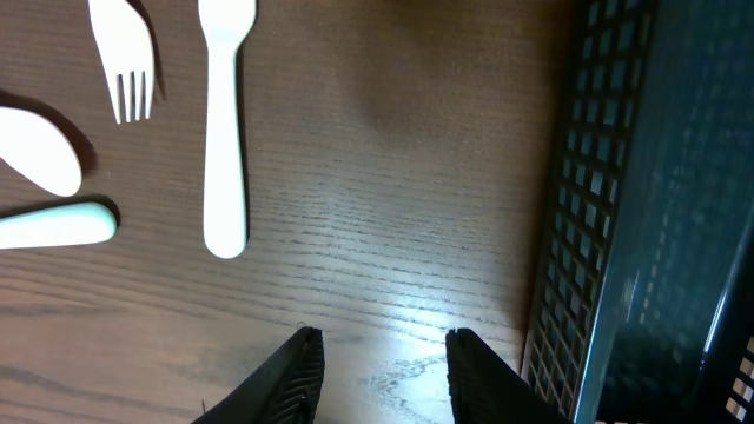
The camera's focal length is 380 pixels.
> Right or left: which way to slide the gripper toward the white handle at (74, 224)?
Left.
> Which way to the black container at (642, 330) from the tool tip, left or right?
Right.
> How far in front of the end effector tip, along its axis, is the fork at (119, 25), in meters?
0.122 meters.
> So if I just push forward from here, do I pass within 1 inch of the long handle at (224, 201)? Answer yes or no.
No.
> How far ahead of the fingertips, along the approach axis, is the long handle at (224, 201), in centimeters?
10.7 centimeters.
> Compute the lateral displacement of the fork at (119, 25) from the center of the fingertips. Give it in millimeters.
119 millimeters left.
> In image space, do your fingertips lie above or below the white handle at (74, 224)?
Below.
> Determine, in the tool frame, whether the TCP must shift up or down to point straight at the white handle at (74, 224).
Down.
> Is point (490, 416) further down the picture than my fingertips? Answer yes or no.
Yes.
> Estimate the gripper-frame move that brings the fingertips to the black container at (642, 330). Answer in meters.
0.145 meters right; 0.078 meters down; 0.089 meters forward.
